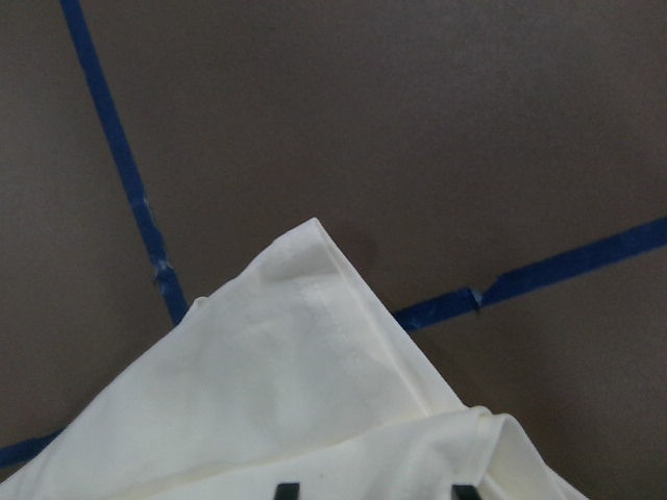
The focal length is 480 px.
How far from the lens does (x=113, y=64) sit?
0.233 meters

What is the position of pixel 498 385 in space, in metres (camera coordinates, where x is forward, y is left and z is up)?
(0.189, -0.064, -0.054)

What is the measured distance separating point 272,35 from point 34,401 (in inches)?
8.47

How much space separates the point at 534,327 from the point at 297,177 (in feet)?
0.376

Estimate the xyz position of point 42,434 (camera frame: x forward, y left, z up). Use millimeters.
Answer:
(243, 148, -95)

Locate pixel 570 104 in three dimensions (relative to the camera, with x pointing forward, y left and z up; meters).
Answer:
(0.184, -0.090, 0.055)

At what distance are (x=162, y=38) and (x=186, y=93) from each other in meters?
0.030

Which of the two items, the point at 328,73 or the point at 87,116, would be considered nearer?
the point at 328,73

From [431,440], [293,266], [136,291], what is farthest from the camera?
[136,291]

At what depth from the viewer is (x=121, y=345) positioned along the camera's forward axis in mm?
232

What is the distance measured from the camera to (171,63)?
8.86 inches

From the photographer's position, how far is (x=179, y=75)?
22.4 cm

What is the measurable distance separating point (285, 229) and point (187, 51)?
96mm

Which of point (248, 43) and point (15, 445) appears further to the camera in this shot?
point (15, 445)

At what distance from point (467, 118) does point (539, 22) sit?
0.146ft

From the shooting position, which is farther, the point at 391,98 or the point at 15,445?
the point at 15,445

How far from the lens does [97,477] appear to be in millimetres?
212

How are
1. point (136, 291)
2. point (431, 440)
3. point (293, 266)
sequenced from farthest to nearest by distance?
point (136, 291) → point (293, 266) → point (431, 440)

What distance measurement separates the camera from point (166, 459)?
207 millimetres

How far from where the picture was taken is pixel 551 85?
0.186m

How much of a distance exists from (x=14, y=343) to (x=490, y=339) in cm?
23.4

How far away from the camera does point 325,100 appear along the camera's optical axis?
20.7 cm

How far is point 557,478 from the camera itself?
180mm
